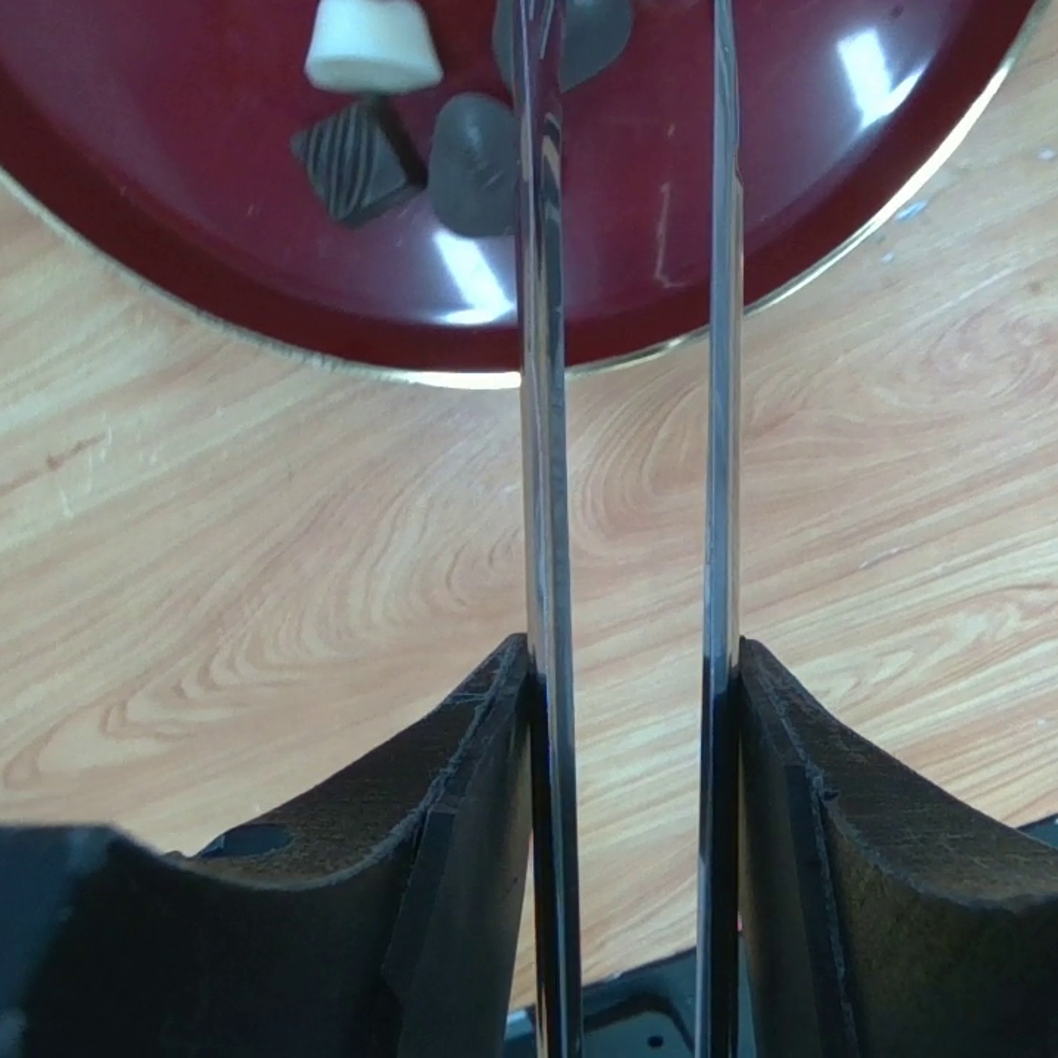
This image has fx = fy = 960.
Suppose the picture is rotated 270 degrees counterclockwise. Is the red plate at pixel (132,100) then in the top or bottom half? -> top
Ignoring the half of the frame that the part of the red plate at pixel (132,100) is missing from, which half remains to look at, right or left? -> left
